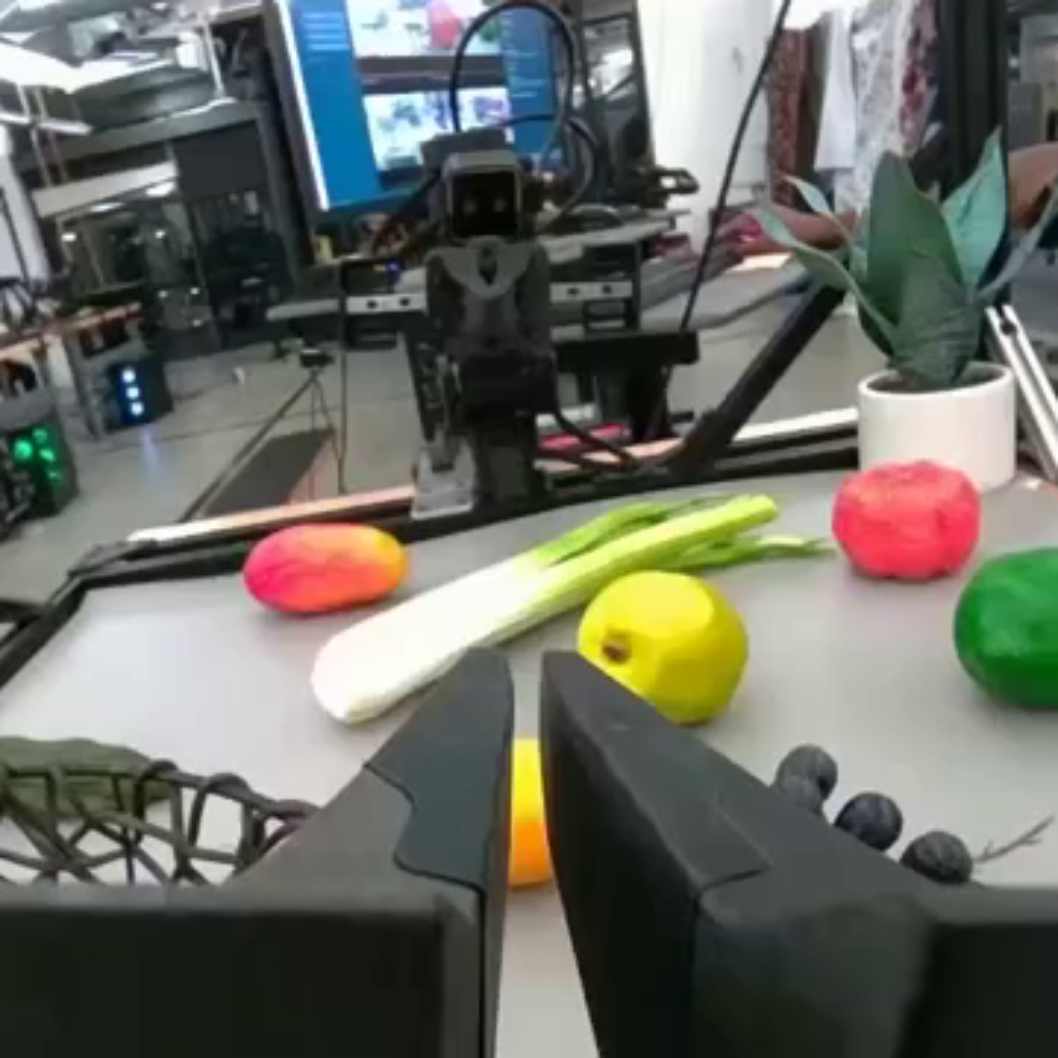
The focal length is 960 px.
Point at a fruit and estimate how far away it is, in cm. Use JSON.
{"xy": [1050, 615], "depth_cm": 37.5}
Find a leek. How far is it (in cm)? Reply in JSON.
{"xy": [383, 656], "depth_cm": 50.0}
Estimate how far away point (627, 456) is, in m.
0.79
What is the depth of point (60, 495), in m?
4.81
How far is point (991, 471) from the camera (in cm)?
63.9
